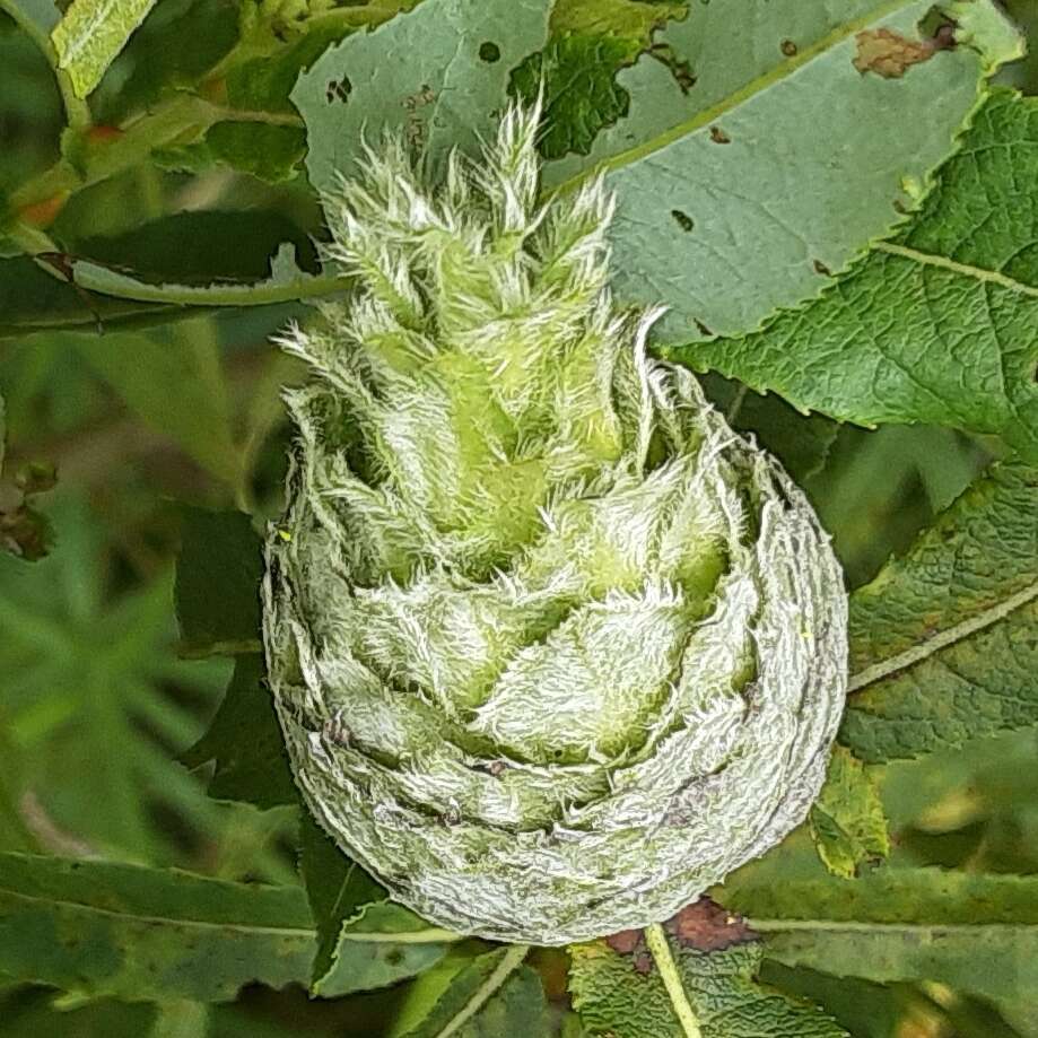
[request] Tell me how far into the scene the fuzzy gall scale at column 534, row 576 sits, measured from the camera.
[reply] 9.6 centimetres
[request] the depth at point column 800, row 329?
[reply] 10.6 centimetres
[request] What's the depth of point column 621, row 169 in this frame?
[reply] 10.2 centimetres
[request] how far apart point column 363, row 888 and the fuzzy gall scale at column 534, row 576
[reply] 2.4 centimetres
